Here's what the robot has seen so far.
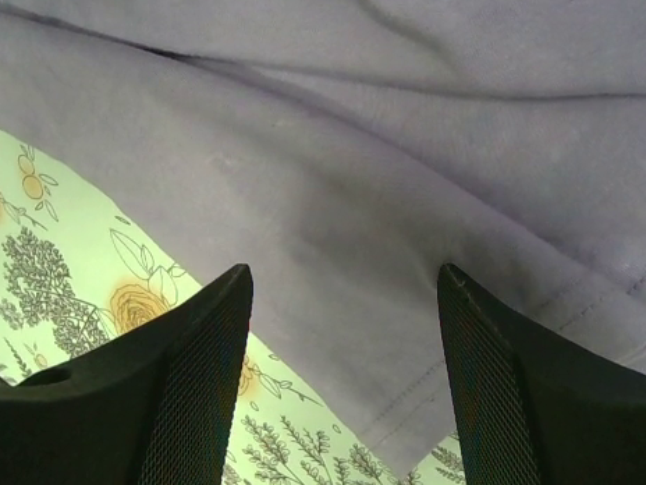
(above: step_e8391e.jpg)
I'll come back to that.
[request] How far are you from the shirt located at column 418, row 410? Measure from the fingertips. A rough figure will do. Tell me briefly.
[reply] About 7cm.
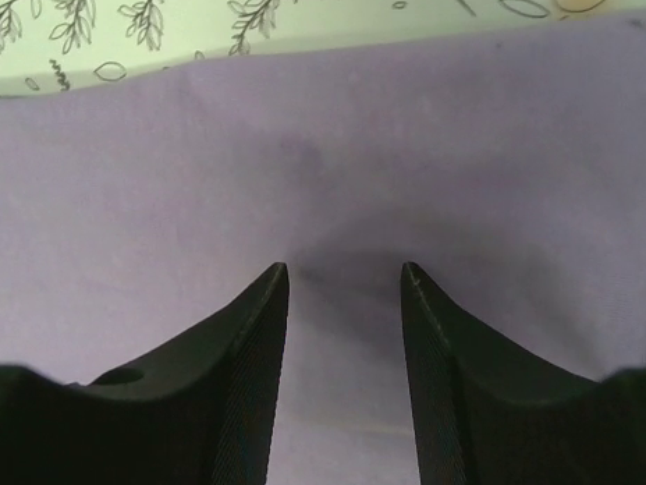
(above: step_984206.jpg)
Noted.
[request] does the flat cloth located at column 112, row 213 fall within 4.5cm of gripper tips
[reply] no
